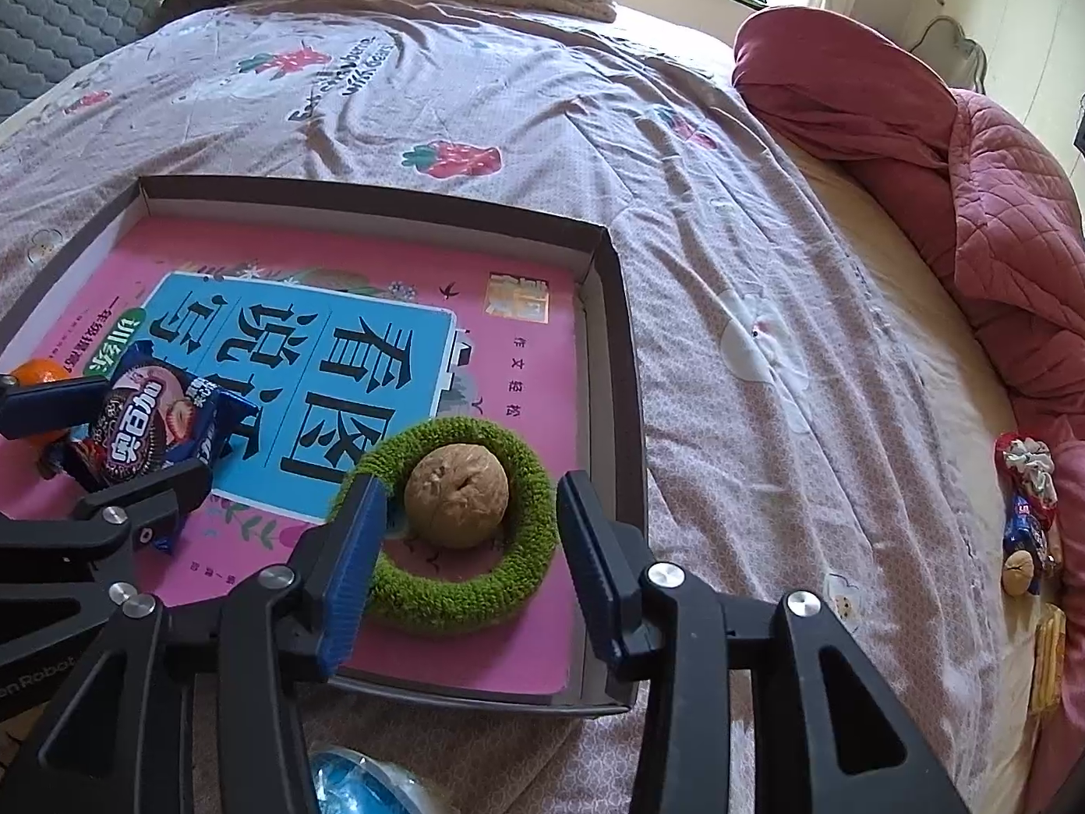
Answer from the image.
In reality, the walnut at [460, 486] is 3.3 centimetres wide.
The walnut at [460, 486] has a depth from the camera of 14.3 centimetres.
